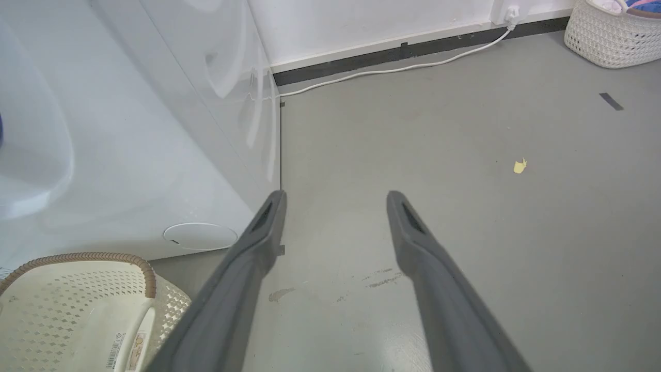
Compute the depth of the point at 177,272 in camera coordinates.
49 cm
I'm trying to figure out if the point at 407,292 or the point at 312,22 is closer to the camera. Which?
The point at 407,292
How far away does the point at 511,64 sit from the point where this was shot?
69 cm
What's the depth to the point at 121,13?
17 cm
How far back from the lens is the point at 559,283?
38 cm
